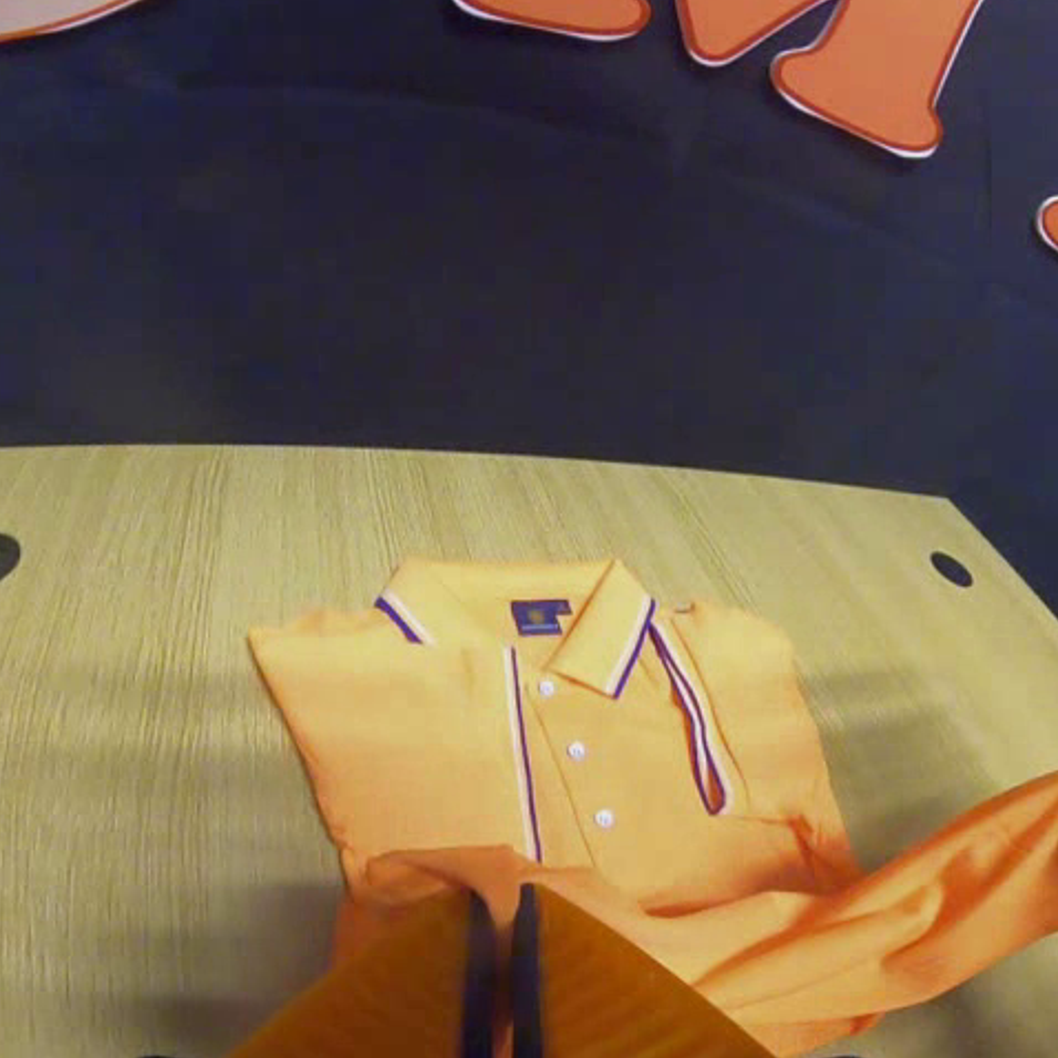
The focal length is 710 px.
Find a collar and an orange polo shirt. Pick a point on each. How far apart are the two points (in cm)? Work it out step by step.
Collar: at (441, 598), depth ≈ 42.7 cm
Orange polo shirt: at (550, 724), depth ≈ 36.7 cm
Difference in the image plane ≈ 9.7 cm
Depth difference = 42.7 - 36.7 = 6.0 cm
Straight-line distance = √(difference in the image plane² + depth difference²) = √(9.7² + 6.0²) = 11.4 cm
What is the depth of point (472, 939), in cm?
11.9
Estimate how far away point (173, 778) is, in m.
0.301
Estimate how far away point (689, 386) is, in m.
0.527
